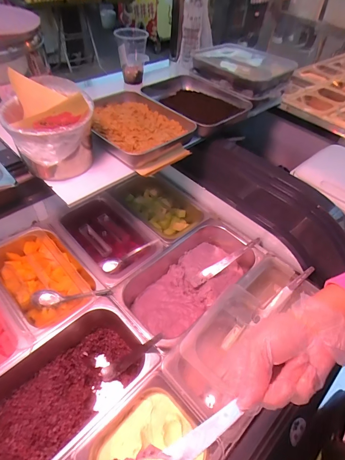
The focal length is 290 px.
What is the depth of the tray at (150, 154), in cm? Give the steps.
Opposite edges: (96, 99), (183, 145)
Physical size across the line of sight ≈ 21.8 cm
Size in pixels = √((183 − 96)² + (145 − 99)²) = 98 px
Distance from the camera = focal length × physical size / size in pixels = 290 × 21.8 / 98 = 64.5 cm
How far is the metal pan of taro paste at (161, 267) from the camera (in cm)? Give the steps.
Opposite edges: (119, 306), (256, 225)
Physical size across the line of sight ≈ 35.9 cm
Size in pixels = √((256 − 119)² + (306 − 225)²) = 159 px
Distance from the camera = focal length × physical size / size in pixels = 290 × 35.9 / 159 = 65.5 cm
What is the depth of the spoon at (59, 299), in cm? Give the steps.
Opposite edges: (31, 296), (110, 294)
Physical size across the line of sight ≈ 16.1 cm
Size in pixels = √((110 − 31)² + (296 − 294)²) = 79 px
Distance from the camera = focal length × physical size / size in pixels = 290 × 16.1 / 79 = 59.1 cm
